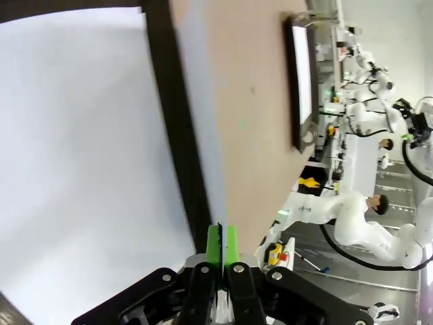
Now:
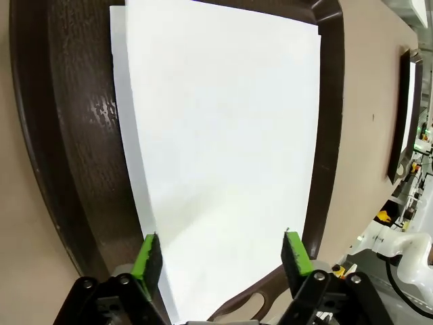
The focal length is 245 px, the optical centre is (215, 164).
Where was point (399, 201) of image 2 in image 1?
[323, 165]
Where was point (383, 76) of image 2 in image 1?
[260, 45]
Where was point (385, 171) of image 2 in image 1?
[289, 142]
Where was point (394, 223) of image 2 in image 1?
[324, 187]
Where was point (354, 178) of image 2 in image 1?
[246, 159]
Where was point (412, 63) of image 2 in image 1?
[298, 27]
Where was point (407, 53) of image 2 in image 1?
[289, 17]
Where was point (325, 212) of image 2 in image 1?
[205, 207]
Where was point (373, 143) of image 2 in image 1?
[262, 117]
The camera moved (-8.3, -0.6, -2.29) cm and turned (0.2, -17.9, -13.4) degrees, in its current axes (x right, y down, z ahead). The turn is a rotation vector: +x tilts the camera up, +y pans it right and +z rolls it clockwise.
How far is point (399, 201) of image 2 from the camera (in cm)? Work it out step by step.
Match in image 1: (323, 165)
Lens distortion: too large to triangulate
Estimated depth ≈ 202.5 cm
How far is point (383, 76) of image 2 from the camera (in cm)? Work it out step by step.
Match in image 1: (260, 45)
Lens distortion: too large to triangulate
Estimated depth ≈ 39.2 cm
